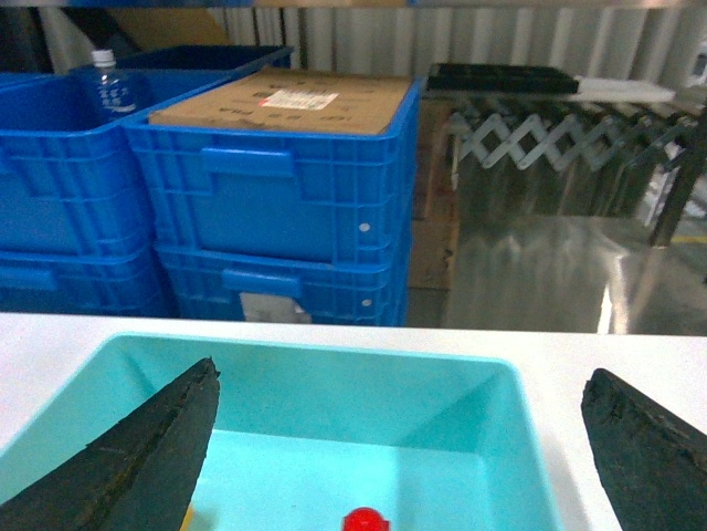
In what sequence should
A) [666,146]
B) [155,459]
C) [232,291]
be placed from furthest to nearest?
[666,146] > [232,291] > [155,459]

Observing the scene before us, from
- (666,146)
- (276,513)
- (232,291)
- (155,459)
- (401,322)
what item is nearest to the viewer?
(155,459)

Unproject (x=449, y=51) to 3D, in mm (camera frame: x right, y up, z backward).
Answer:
(369, 936, -1826)

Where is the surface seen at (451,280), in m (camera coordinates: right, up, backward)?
(0.209, -0.009, -1.020)

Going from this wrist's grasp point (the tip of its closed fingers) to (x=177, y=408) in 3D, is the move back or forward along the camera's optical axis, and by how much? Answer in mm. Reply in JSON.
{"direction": "back", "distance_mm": 21}

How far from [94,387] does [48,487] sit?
303mm

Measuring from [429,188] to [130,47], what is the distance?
37.75 inches

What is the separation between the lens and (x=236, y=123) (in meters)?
0.507

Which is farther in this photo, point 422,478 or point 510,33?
point 510,33

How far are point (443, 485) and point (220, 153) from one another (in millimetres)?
388

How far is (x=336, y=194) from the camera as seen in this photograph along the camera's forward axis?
49.3 cm

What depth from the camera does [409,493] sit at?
1.108 feet

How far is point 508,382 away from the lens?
312 millimetres

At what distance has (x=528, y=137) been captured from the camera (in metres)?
1.320

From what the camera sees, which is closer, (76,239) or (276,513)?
(276,513)

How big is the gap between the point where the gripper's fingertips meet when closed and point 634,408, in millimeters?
47

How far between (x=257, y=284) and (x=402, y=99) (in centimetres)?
35.2

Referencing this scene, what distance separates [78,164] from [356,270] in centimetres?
33.0

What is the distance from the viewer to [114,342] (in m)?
0.341

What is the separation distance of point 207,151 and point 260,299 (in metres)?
0.204

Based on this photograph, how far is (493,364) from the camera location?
317 millimetres

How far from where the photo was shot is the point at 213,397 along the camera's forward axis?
9.8 cm

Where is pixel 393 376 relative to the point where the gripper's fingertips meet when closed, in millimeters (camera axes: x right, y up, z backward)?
(16, -53, -232)

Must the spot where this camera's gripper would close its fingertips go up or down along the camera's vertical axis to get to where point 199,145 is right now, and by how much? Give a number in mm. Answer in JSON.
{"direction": "up", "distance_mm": 168}

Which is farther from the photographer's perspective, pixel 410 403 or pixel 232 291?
pixel 232 291

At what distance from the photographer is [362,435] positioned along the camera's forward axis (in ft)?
1.211

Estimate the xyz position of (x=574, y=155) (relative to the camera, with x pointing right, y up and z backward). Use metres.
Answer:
(0.642, 0.362, -1.314)
